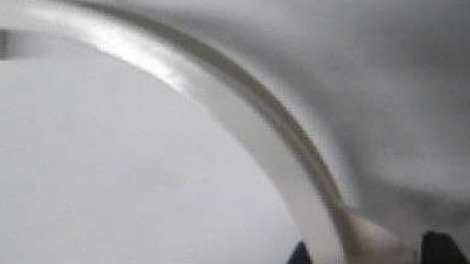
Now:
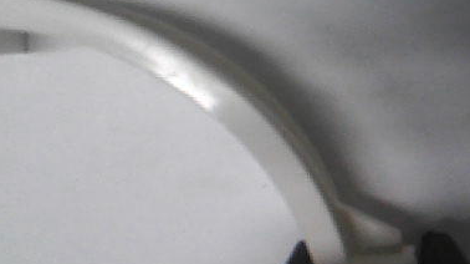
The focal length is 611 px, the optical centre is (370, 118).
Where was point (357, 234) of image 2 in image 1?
moved
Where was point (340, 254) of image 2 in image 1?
moved
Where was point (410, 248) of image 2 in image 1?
on the gripper
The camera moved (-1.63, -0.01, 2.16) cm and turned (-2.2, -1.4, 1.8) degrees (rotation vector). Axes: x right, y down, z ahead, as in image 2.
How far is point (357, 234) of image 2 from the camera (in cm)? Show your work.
Match in image 1: it moved, so can't triangulate
Depth ≈ 10.4 cm
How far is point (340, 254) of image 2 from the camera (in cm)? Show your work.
Match in image 1: it moved, so can't triangulate
Depth ≈ 10.3 cm
